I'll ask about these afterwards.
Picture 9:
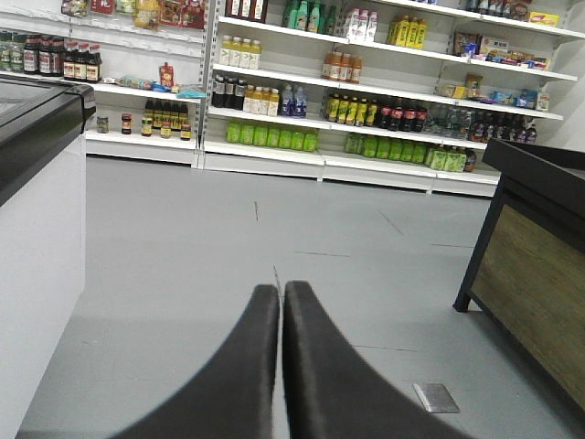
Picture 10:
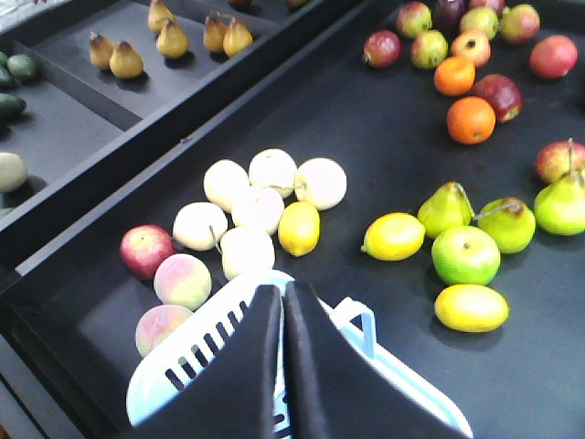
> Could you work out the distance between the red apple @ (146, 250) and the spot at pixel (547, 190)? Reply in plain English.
The distance is about 0.57 m.
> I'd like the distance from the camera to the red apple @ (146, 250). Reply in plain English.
About 0.65 m from the camera.
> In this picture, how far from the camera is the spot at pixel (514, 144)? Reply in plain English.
About 0.78 m.
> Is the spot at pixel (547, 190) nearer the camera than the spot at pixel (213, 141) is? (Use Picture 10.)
yes
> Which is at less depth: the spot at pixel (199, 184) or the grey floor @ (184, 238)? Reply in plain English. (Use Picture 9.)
the grey floor @ (184, 238)
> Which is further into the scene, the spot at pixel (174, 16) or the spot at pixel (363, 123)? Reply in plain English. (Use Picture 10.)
It would be the spot at pixel (174, 16).
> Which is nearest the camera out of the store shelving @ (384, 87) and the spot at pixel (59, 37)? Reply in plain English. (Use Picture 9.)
the spot at pixel (59, 37)
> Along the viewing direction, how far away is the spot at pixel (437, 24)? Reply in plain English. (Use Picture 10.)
1.05 m or so.
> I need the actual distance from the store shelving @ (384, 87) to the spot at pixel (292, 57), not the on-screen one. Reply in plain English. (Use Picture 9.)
I get 0.77 m.
